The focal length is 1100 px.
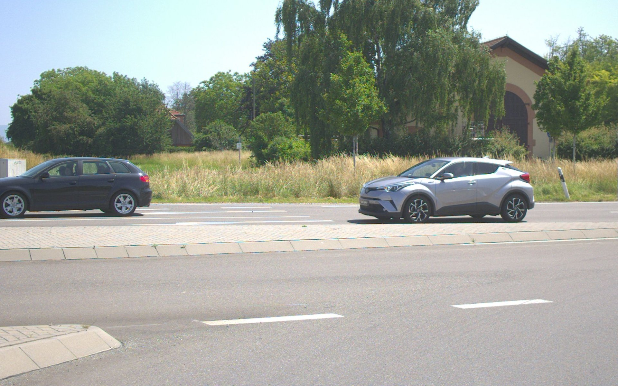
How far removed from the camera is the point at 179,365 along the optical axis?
8438mm

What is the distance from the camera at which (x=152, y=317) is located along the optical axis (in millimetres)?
11049

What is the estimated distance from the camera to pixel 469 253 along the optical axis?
61.4ft

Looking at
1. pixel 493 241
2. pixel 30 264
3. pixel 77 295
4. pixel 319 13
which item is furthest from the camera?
pixel 319 13

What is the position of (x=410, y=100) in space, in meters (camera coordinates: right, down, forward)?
(5.80, -4.93, 61.80)

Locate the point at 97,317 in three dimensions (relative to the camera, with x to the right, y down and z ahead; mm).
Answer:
(-2086, 1275, 10989)

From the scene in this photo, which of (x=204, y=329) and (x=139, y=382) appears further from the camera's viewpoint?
(x=204, y=329)

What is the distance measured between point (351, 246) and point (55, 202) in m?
9.19

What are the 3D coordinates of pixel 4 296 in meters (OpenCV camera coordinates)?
(-3.41, 1.20, 12.45)

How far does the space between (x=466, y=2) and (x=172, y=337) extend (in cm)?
5776

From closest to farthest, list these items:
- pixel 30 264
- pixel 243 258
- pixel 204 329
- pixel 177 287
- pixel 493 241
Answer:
pixel 204 329, pixel 177 287, pixel 30 264, pixel 243 258, pixel 493 241

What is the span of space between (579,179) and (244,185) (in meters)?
13.1

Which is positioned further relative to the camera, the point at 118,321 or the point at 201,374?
the point at 118,321

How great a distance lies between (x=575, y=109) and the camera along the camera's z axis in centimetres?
5386

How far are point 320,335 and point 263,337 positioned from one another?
0.54m

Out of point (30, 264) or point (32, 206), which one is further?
point (32, 206)

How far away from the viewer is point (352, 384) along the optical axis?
7869 mm

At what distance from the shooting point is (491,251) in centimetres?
1938

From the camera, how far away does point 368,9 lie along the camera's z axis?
61.9 m

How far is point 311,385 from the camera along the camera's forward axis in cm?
789

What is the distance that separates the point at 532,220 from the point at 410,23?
35.6 m

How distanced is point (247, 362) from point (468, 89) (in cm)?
5870

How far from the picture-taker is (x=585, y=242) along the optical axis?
70.7 ft
